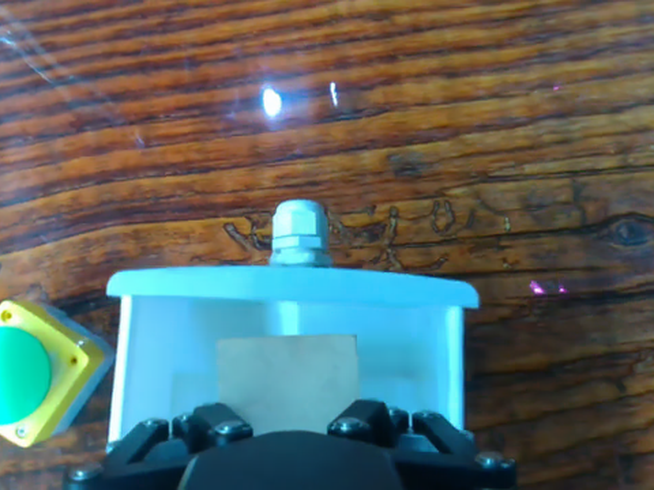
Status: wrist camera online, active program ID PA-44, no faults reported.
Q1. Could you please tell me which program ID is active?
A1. PA-44

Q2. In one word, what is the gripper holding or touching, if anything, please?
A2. Block

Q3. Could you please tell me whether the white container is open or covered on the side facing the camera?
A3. It is open

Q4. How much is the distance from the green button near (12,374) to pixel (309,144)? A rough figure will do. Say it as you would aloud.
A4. ten inches

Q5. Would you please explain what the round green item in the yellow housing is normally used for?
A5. It is a push button, normally pressed to start or trigger something.

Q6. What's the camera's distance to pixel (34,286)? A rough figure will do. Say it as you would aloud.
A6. eighteen inches

